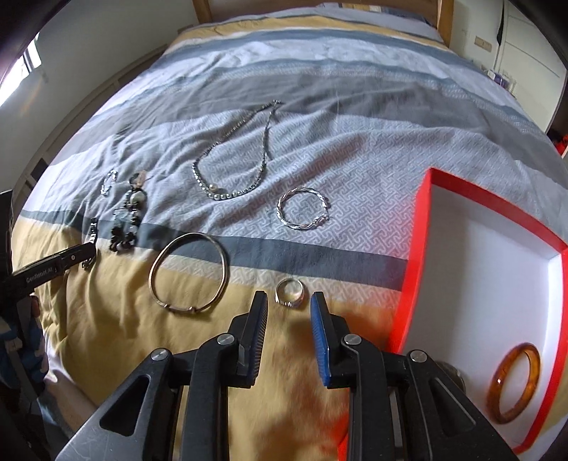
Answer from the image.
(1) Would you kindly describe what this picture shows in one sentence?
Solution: Black gripper jaws reach over a bed with a striped cover, where pieces of jewelry are spread out beside a red-rimmed white container that has a brown ring-shaped item inside.
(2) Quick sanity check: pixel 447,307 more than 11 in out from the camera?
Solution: nope
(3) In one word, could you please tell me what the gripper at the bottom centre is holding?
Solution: Nothing
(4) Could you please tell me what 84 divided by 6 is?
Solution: 84 divided by 6 is 14.
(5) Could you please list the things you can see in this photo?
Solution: I can see a bed with a striped cover, a necklace, several bangles and other pieces of jewelry, a white container with a red rim, and black gripper parts.
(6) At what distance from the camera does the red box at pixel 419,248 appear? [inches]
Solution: roughly 4.6 in
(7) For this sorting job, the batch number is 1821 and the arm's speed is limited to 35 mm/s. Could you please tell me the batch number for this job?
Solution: The batch number is 1821.
